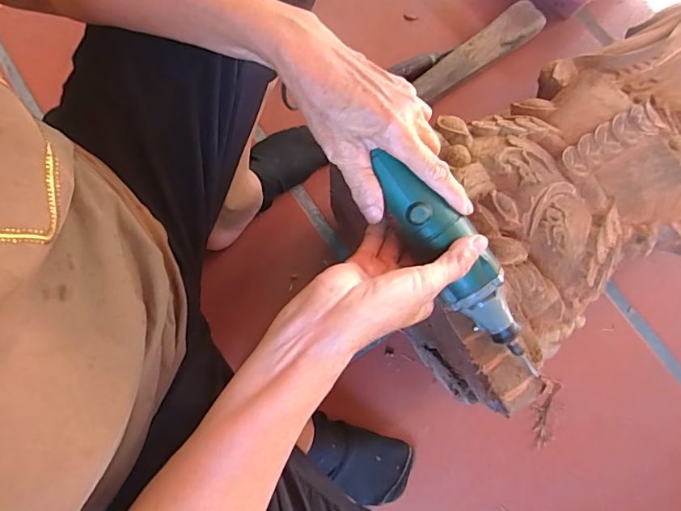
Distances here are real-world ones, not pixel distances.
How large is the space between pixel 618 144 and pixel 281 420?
15.90 inches

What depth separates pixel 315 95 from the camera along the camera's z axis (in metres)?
0.299

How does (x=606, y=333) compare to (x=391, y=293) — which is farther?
(x=606, y=333)

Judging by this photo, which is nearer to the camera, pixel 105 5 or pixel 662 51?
pixel 105 5

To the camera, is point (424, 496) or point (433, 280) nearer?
point (433, 280)

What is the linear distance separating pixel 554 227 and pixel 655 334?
308mm

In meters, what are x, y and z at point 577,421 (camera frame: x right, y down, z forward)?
(0.297, 0.209, 0.574)

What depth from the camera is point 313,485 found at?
11.92 inches

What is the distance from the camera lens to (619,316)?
1.974ft

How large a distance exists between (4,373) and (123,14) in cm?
24.8

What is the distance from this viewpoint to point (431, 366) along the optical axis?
1.780ft

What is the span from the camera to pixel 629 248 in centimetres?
46.1

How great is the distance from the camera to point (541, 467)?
561 mm

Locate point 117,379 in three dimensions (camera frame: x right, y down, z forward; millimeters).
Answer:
(-124, 69, 255)

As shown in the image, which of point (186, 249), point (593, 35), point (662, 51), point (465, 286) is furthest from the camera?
point (593, 35)

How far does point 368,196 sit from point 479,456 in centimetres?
40.8

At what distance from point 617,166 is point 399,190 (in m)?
0.259

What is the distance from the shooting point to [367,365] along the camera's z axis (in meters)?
0.589

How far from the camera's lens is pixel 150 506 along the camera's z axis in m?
0.250

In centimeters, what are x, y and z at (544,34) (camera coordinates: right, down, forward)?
(30.8, -33.4, 69.0)

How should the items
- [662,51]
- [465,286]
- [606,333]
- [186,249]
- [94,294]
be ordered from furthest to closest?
[606,333] → [662,51] → [186,249] → [465,286] → [94,294]

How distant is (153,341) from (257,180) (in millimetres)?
321

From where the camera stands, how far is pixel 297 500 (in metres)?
0.283
